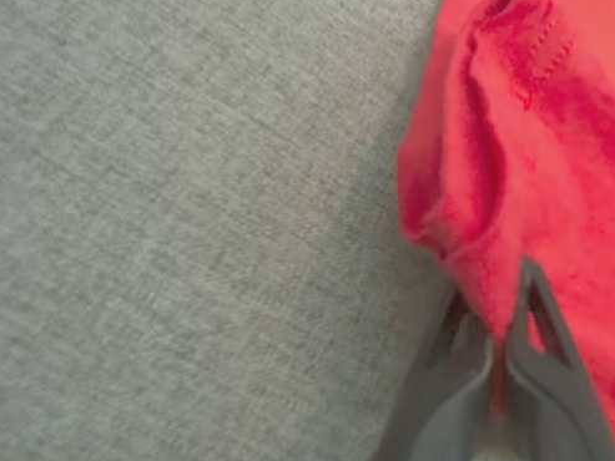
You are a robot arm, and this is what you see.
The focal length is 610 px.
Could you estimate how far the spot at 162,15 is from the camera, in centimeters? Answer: approximately 13.1 cm
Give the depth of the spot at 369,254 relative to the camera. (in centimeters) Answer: approximately 12.2 cm
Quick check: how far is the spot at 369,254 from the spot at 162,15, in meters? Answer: approximately 0.062 m
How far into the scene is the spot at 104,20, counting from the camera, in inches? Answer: approximately 5.0 in
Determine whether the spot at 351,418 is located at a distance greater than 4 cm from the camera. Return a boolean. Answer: true
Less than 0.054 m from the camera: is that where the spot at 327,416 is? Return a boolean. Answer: false
